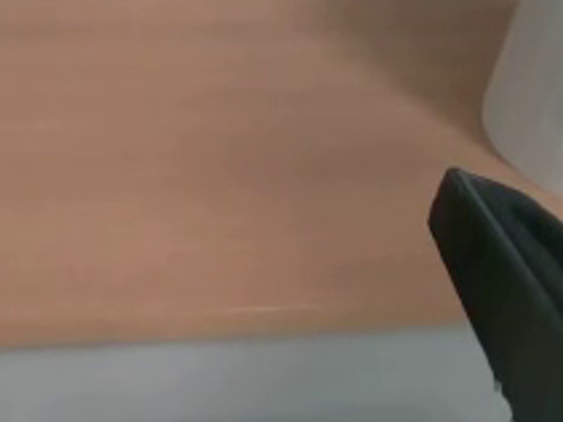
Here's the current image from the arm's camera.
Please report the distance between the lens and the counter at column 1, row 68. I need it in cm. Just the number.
53.4

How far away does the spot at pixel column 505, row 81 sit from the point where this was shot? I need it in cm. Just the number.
52.4

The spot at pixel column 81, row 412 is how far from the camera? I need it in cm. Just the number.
43.6

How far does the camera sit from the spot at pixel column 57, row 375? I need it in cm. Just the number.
40.5

